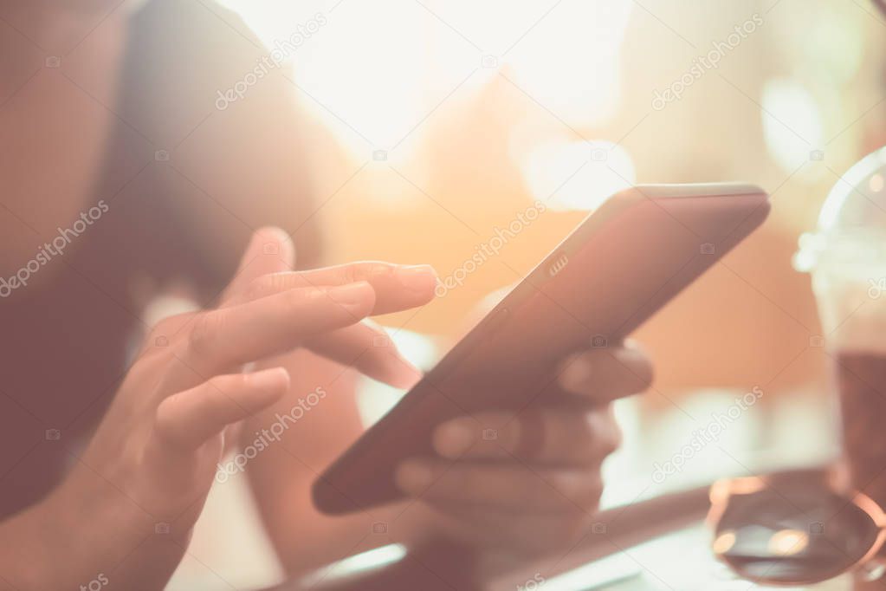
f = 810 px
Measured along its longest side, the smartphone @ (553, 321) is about 15.0 centimeters.
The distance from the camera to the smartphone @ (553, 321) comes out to 22.4 centimeters.
